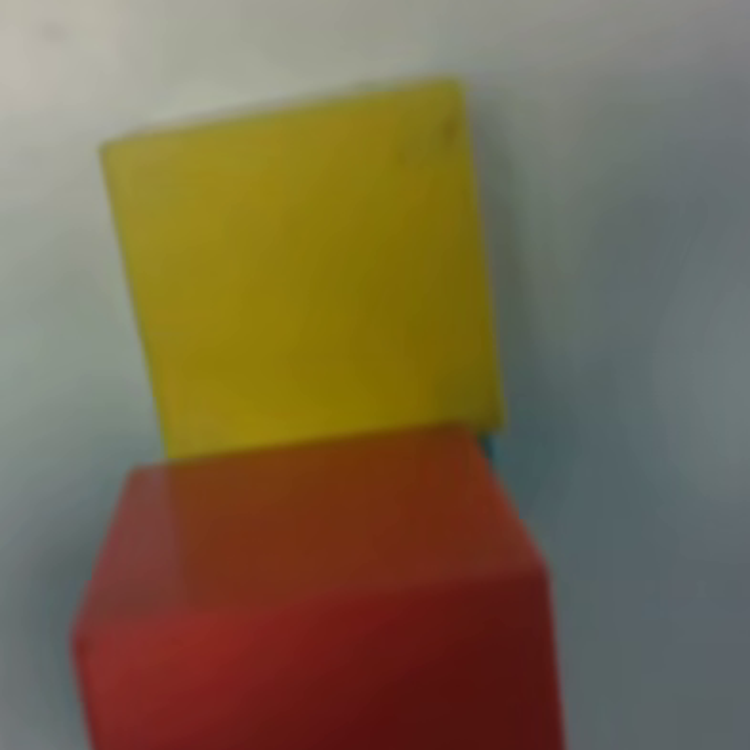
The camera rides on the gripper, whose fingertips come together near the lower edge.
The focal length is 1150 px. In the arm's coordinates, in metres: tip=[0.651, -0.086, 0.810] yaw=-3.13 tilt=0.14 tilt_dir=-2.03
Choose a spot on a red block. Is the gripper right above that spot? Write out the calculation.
Red block: pixel (323, 657)
Going straight down, the gripper lands at: (315, 729)
Error right in the image ≈ -0.001 m
Error up in the image ≈ 0.016 m
Image right, in the arm's axes = (cos(yaw), sin(yaw)) = (cos(-3.13), sin(-3.13)) = (-1.000, -0.012)
Image up, in the arm's axes = (-sin(yaw), cos(yaw)) = (0.012, -1.000)
Move = error right × image right + error up × image up = -0.001 × (-1.000, -0.012) + 0.016 × (0.012, -1.000) = (0.001, -0.016) m
Target = tip + move = (0.651, -0.086) + (0.001, -0.016) = (0.652, -0.102) m
Length of the move = √(0.001² + (-0.016)²) = 0.016 m
Lined up (within 0.02 m)? 0.016 < 0.02, so yes
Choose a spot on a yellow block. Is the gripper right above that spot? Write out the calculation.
Yellow block: pixel (304, 266)
Going straight down, the gripper lands at: (315, 729)
Error right in the image ≈ 0.002 m
Error up in the image ≈ 0.045 m
Image right, in the arm's axes = (cos(yaw), sin(yaw)) = (cos(-3.13), sin(-3.13)) = (-1.000, -0.012)
Image up, in the arm's axes = (-sin(yaw), cos(yaw)) = (0.012, -1.000)
Move = error right × image right + error up × image up = 0.002 × (-1.000, -0.012) + 0.045 × (0.012, -1.000) = (-0.001, -0.045) m
Target = tip + move = (0.651, -0.086) + (-0.001, -0.045) = (0.650, -0.131) m
Length of the move = √((-0.001)² + (-0.045)²) = 0.045 m
Lined up (within 0.02 m)? 0.045 ≥ 0.02, so no
